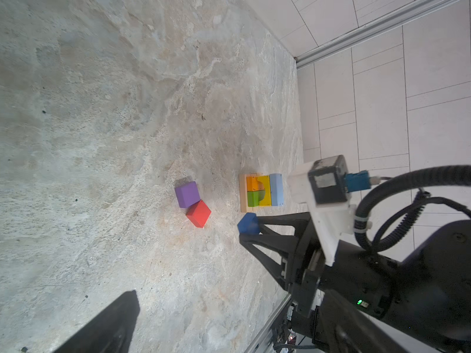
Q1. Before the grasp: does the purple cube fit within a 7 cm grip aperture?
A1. Yes.

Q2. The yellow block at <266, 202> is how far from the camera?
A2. 40.2 cm.

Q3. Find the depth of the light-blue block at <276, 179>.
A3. 39.1 cm.

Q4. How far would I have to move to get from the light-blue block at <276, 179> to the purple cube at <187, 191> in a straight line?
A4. 18.5 cm.

